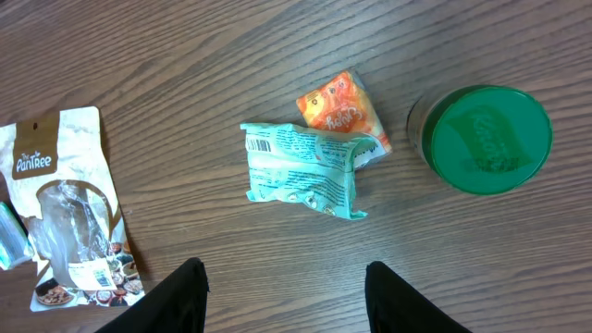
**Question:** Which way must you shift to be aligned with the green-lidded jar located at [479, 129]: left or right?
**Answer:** Right

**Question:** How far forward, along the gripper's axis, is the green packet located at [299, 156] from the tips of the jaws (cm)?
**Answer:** About 15.8 cm

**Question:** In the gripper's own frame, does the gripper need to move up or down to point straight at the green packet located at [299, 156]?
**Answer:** Down

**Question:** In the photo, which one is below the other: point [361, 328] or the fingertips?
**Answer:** Point [361, 328]

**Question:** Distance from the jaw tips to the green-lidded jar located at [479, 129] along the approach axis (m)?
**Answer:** About 0.098 m

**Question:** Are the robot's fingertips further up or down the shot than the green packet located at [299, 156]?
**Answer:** Down

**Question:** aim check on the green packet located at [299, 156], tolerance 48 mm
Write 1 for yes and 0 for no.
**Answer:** 1

